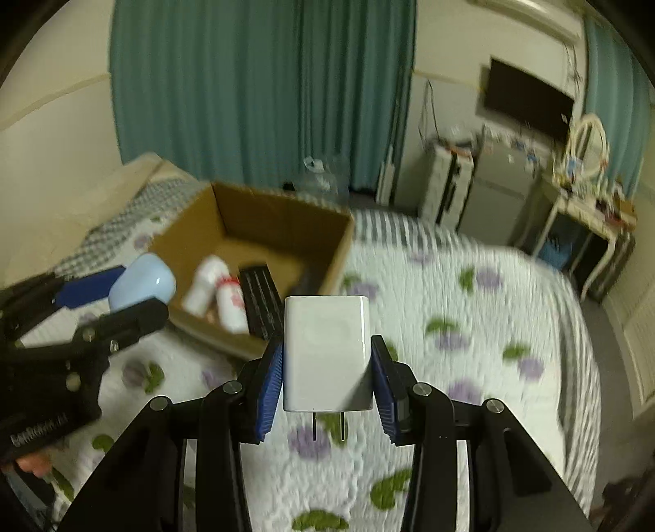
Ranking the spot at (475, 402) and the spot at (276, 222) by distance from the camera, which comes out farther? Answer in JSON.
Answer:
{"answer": "spot at (276, 222)"}
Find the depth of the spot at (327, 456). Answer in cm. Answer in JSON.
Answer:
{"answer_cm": 20.2}
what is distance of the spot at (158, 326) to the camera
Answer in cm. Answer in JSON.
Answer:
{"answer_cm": 10.8}
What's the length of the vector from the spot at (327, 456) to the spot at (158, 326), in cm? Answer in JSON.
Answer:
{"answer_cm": 20.0}
